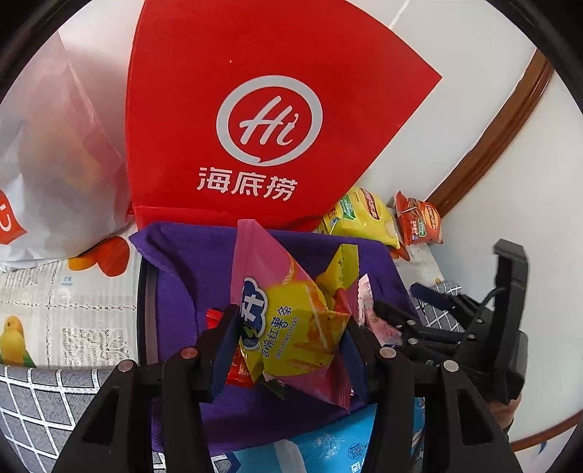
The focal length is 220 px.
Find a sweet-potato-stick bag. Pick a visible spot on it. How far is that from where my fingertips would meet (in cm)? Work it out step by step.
Where the fingertips would meet: pixel (286, 311), depth ≈ 13.1 cm
Sweet-potato-stick bag: pixel (294, 319), depth ≈ 9.1 cm
Forward = object depth − fingertip depth = 9.1 − 13.1 = -4.0 cm
Right of the fingertips ≈ 0.3 cm
Down from the fingertips ≈ -0.7 cm
Total distance = √(forward² + right² + down²) = √((-4.0)² + 0.3² + (-0.7)²) = 4.1 cm
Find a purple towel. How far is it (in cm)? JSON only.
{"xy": [193, 257], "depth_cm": 22.2}
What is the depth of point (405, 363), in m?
0.07
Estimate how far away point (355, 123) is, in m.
0.16
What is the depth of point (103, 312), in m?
0.16
